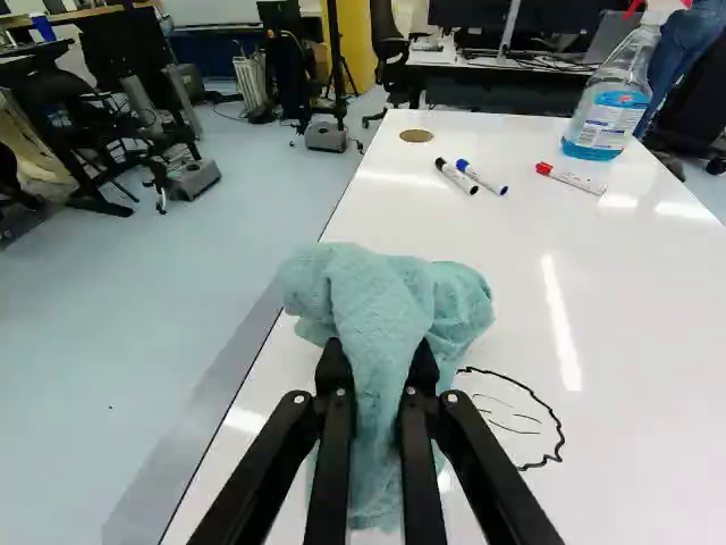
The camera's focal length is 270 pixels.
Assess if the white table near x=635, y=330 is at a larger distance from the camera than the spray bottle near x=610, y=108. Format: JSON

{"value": false}

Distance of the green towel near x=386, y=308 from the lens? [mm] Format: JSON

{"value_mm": 145}

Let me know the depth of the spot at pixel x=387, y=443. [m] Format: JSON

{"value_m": 0.129}

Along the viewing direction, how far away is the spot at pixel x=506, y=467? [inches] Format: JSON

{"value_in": 3.7}

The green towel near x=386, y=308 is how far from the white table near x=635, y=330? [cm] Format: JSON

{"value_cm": 29.9}

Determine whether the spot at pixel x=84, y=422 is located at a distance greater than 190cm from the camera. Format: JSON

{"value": false}

